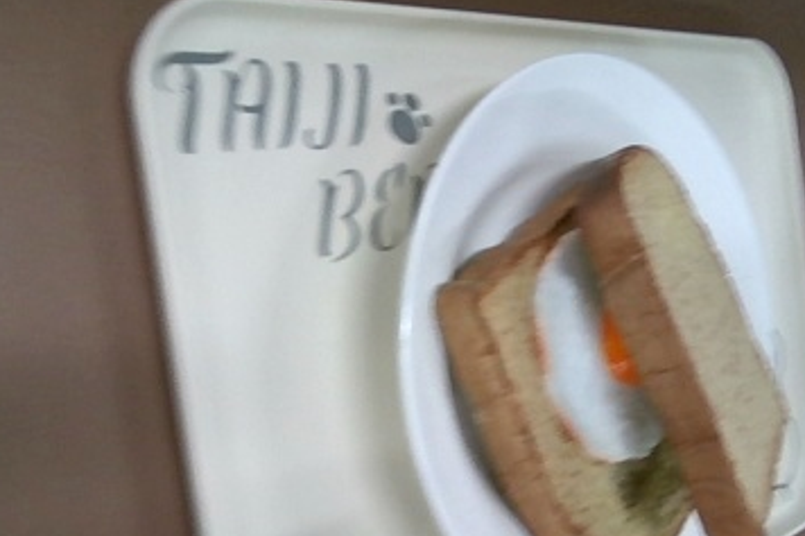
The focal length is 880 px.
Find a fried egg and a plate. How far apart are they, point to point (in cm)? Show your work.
Fried egg: pixel (609, 417), depth ≈ 33.1 cm
Plate: pixel (539, 130), depth ≈ 34.9 cm
Difference in the image plane ≈ 11.5 cm
Depth difference = 34.9 - 33.1 = 1.8 cm
Distance = √(difference in the image plane² + depth difference²) = √(11.5² + 1.8²) = 11.6 cm
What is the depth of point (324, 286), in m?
0.295
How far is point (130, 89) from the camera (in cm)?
25.7
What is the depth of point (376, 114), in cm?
31.2
